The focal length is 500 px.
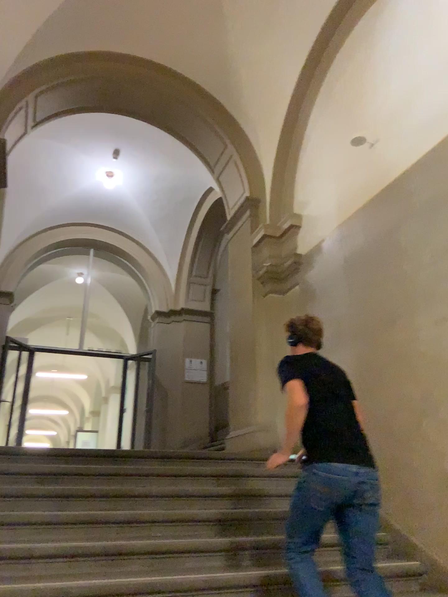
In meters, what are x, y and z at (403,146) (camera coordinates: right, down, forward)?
(1.43, -1.20, 3.98)

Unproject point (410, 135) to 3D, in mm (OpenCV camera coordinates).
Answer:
(1465, -1276, 3920)

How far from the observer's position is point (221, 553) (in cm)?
307

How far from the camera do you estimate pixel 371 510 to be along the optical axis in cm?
226

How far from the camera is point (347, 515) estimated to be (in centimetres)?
231

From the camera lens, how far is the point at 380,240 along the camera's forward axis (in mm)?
4102

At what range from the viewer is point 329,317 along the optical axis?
4.72 metres

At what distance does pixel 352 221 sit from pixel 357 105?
3.72ft

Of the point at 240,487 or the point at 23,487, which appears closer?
the point at 23,487

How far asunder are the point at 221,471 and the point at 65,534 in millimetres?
1539

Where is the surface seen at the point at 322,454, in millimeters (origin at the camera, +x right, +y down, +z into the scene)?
(452, 736, 2316)

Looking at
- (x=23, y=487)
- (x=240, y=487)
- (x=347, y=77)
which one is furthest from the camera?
(x=347, y=77)

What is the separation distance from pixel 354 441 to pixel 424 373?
48.2 inches

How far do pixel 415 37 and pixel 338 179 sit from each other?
1.34 metres

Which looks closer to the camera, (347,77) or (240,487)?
(240,487)

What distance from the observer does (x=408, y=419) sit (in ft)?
11.5

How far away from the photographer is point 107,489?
3.59 metres

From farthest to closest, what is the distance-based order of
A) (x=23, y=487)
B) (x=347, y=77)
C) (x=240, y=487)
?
(x=347, y=77) > (x=240, y=487) > (x=23, y=487)

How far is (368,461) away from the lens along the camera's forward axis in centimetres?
234

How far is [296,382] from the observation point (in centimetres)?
238

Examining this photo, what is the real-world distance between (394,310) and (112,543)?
8.29 feet

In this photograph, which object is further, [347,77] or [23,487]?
[347,77]

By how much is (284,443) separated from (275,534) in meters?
1.38
